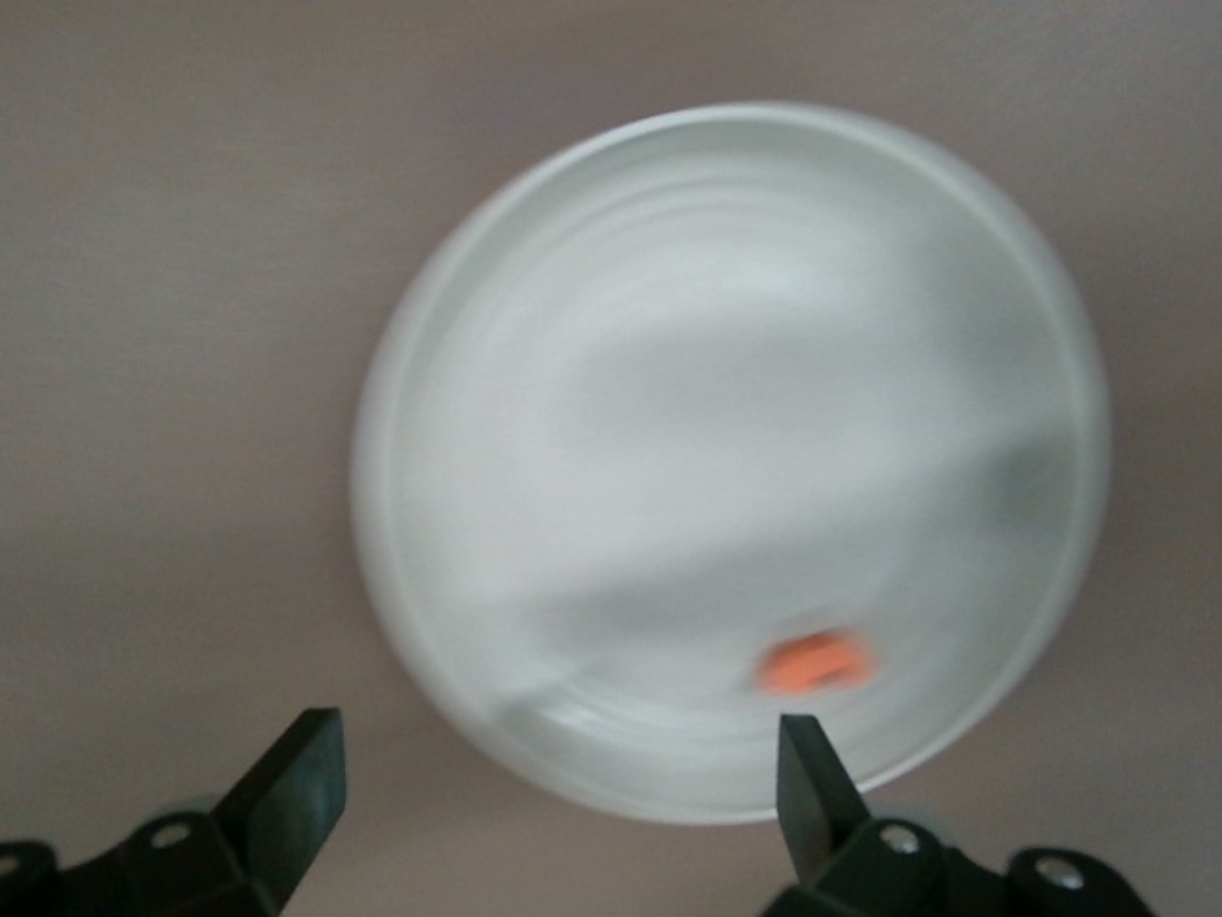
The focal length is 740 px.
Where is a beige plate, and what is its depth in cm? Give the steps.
Pixel: (726, 344)
Edges: (363, 572), (1097, 354)
Apparent size = √((1097 − 363)² + (572 − 354)²) = 766 px
True size ≈ 22.9 cm
Distance from the camera = focal length × true size / apparent size = 740 × 22.9 / 766 = 22.1 cm
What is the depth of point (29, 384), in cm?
21.2
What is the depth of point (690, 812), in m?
0.223
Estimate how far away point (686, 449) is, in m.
0.215
